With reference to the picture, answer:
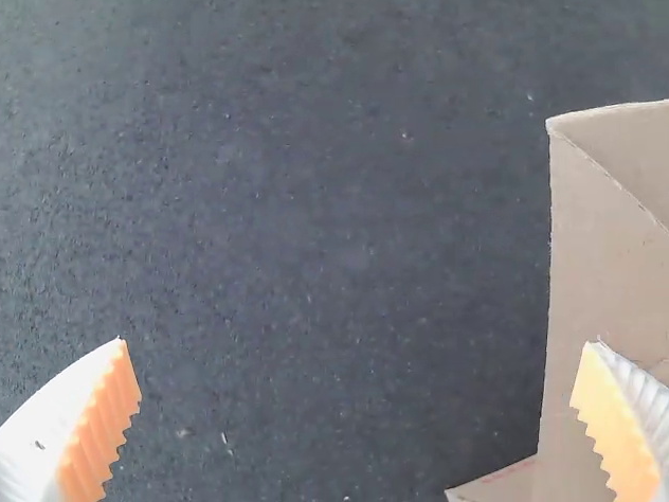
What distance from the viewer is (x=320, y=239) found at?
277mm

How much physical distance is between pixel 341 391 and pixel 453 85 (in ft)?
0.58

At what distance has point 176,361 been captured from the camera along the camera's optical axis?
255 mm

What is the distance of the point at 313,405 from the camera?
25.4cm

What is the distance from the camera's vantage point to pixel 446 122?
0.991 ft

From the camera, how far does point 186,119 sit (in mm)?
293

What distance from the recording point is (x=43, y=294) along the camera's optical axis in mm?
259

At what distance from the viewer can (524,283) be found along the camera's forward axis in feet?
0.91

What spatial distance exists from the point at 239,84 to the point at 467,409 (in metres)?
0.20

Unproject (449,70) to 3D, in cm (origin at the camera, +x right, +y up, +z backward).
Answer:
(6.4, 10.3, -31.3)

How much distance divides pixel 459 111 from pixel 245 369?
6.89 inches

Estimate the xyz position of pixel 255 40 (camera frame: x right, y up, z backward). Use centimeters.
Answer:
(-4.6, 12.0, -31.1)

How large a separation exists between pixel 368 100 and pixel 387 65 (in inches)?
1.07

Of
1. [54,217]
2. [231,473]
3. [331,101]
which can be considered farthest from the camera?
[331,101]

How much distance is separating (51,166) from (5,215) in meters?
0.04

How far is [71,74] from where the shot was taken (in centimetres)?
29.9

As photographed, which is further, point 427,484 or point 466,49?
point 466,49

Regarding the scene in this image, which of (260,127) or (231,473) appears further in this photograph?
(260,127)

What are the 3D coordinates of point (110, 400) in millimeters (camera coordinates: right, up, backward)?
(-48, -31, -111)

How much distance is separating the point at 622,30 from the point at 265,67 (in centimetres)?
25.0

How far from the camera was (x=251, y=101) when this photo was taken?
298 millimetres

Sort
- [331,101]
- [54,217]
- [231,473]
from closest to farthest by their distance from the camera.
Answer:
[231,473] → [54,217] → [331,101]

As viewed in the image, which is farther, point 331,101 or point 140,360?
point 331,101
